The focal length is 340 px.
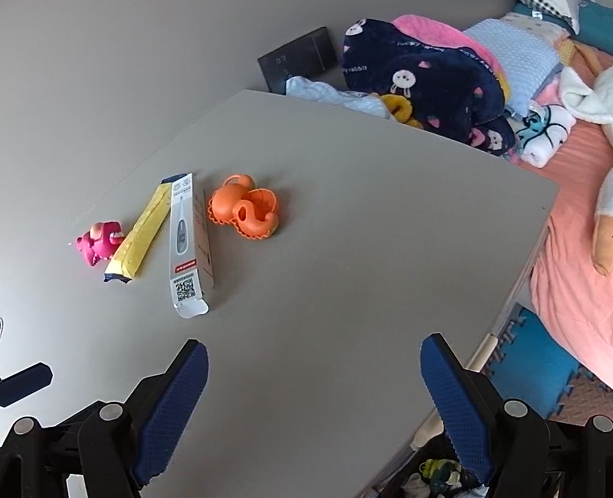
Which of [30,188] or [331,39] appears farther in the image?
[331,39]

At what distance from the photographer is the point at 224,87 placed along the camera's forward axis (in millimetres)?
505

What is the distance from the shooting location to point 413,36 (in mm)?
494

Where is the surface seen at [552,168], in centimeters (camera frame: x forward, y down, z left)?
(57.0, -17.9, -53.3)

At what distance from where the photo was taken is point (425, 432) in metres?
0.177

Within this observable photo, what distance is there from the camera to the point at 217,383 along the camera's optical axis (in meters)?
0.219

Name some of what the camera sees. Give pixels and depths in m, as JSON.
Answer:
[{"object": "QR code", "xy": [186, 289], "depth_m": 0.249}, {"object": "yellow wrapper", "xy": [138, 232], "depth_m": 0.321}, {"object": "grey table", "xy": [342, 298], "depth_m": 0.235}, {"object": "orange toy", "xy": [246, 208], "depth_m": 0.284}, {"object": "black bin", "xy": [429, 494], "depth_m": 0.613}, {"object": "pink toy", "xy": [97, 242], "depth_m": 0.320}]

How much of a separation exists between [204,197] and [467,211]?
264mm

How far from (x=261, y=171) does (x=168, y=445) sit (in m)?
0.313

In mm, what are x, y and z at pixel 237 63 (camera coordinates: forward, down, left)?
(497, -315, 117)

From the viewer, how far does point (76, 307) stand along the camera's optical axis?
31.3cm

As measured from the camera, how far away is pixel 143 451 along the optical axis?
0.062m

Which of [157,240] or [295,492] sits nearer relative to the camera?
[295,492]

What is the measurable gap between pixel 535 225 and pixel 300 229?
0.650ft

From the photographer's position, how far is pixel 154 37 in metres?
0.381

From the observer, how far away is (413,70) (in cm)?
46.5

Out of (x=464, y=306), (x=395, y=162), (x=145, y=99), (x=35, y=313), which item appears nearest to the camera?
(x=464, y=306)

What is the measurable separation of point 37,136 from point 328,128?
0.399m
